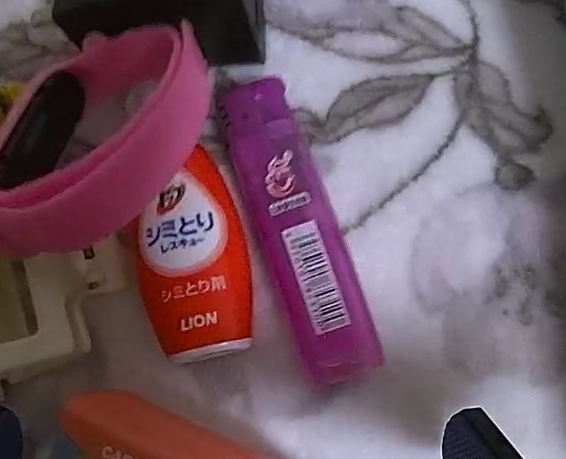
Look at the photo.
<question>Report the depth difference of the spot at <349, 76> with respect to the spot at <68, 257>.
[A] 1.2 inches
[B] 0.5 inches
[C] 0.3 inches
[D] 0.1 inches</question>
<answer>[A]</answer>
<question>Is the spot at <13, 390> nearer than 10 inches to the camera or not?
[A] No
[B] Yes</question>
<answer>[B]</answer>
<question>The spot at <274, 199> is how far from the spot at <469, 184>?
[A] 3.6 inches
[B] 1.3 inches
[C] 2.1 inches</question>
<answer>[C]</answer>
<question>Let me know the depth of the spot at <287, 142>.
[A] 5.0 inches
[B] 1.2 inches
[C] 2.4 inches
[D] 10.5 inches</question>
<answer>[A]</answer>
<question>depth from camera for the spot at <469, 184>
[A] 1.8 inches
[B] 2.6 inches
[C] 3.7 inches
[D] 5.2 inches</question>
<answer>[D]</answer>
